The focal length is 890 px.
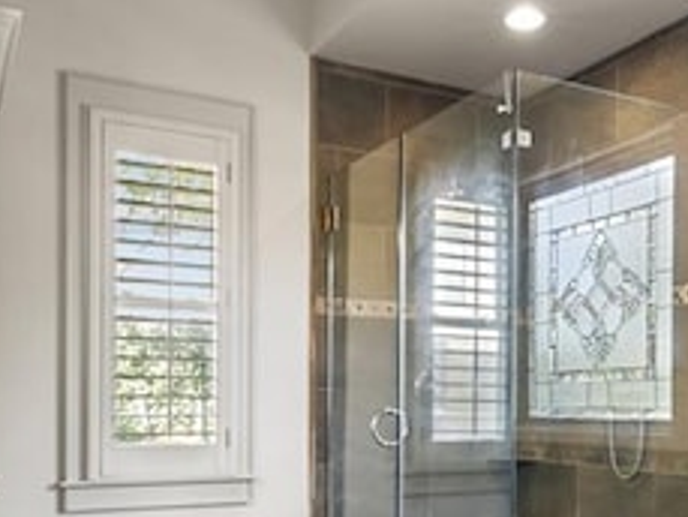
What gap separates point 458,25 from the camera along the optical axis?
3.47 metres

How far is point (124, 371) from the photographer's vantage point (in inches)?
134

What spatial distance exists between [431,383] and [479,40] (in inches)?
53.2

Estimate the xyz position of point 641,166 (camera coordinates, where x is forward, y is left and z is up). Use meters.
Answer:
(3.27, -1.11, 0.33)

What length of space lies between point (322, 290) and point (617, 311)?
47.2 inches

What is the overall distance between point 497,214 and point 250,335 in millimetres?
1071

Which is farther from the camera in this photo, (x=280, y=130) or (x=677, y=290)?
(x=280, y=130)

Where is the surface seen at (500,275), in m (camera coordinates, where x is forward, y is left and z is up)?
(3.41, -0.61, -0.07)

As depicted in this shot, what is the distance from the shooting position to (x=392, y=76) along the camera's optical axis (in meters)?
4.00

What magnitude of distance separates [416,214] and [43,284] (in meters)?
1.39

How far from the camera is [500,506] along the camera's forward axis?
3326 mm

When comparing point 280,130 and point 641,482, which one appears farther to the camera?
point 280,130

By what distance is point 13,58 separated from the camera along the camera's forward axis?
336 cm

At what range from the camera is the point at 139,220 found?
137 inches

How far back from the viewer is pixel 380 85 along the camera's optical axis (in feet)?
13.1

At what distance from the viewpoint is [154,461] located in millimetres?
3389

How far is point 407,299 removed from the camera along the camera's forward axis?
3.62 metres

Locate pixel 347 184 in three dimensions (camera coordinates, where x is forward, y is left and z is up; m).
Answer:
(3.82, -0.03, 0.29)

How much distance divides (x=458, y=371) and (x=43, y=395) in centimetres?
151

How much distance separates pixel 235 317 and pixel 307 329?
0.31 m
